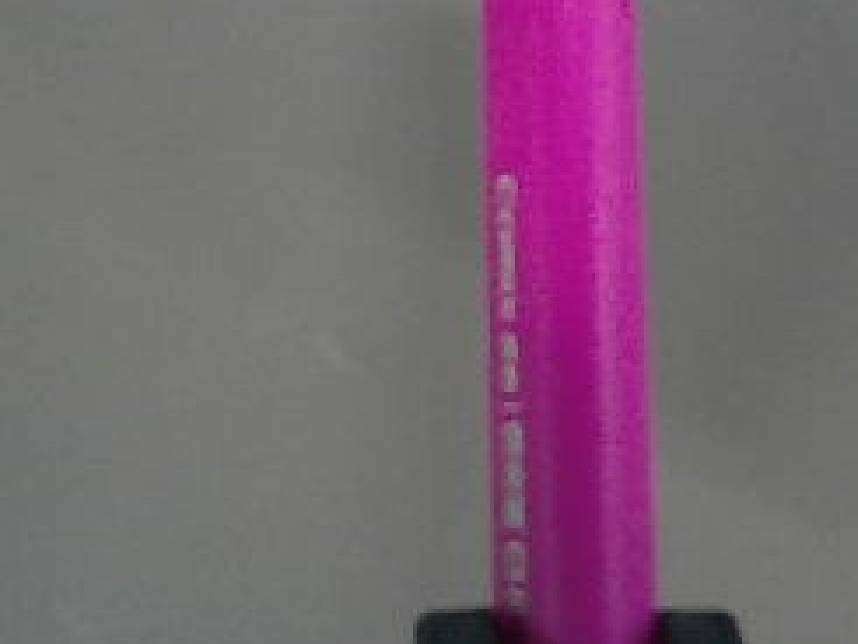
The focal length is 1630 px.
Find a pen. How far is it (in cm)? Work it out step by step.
Position in the image: (569, 351)
Opposite edges: (488, 277), (642, 272)
Size in pixels = √((642 - 488)² + (277 - 272)²) = 154 px
Physical size ≈ 1.4 cm
Distance from the camera = focal length · physical size / size in pixels = 1630 · 1.4 / 154 = 14.8 cm
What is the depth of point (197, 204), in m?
0.210
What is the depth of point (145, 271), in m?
0.209
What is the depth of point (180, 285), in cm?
20.9
